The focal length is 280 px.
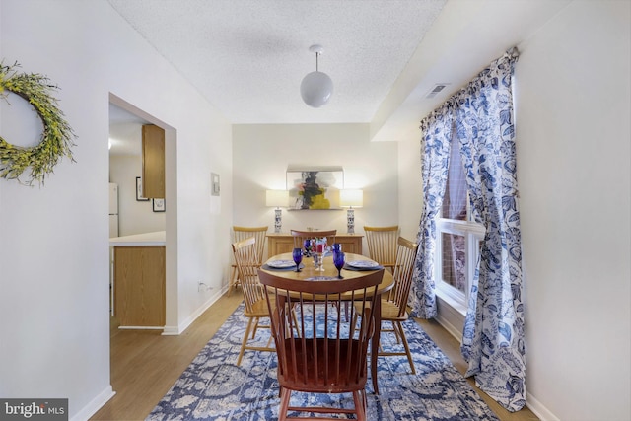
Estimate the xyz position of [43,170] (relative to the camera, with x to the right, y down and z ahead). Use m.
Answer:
(-1.34, -0.20, 1.38)

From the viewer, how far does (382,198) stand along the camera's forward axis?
4402mm

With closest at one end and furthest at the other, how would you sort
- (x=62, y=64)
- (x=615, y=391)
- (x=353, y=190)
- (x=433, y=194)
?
1. (x=615, y=391)
2. (x=62, y=64)
3. (x=433, y=194)
4. (x=353, y=190)

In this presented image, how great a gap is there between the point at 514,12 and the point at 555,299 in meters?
1.57

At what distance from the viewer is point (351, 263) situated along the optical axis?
2223 millimetres

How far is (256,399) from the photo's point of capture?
1802 millimetres

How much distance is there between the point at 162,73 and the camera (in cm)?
248

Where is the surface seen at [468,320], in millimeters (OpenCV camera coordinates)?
(1198, 863, 2178)

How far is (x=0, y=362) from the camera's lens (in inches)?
47.4

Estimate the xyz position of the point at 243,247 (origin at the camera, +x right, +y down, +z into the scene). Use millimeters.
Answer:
(-672, 348, 2586)

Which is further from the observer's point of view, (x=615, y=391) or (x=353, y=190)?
(x=353, y=190)

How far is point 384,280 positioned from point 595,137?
52.1 inches

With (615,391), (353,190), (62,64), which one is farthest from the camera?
(353,190)

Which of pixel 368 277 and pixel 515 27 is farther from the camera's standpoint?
pixel 515 27

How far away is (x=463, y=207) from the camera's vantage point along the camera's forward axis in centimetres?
276

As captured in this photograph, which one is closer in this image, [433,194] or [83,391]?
[83,391]

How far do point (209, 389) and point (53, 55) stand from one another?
7.13ft

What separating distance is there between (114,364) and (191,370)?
654 mm

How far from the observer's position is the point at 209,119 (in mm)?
3578

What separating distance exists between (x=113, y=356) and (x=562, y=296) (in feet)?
10.6

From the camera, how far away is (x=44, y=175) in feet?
4.56

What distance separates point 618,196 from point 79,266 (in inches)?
108

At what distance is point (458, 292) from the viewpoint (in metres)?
2.91
